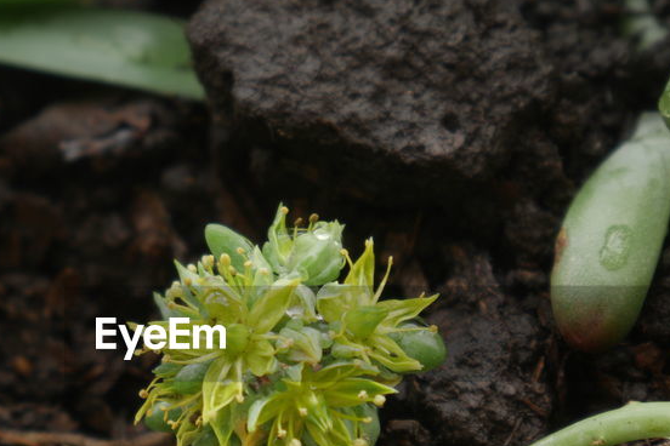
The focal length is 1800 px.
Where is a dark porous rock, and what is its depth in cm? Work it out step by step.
Location: (373, 73)
Opposite edges: (189, 26), (546, 116)
Span in pixels = √((546 - 189)² + (116 - 26)²) = 368 px
Real span ≈ 4.0 cm
Depth = focal length × real span / span in pixels = 1800 × 4.0 / 368 = 19.6 cm
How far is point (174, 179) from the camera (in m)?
0.22
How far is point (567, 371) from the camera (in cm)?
19.0
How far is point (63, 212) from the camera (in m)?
0.22
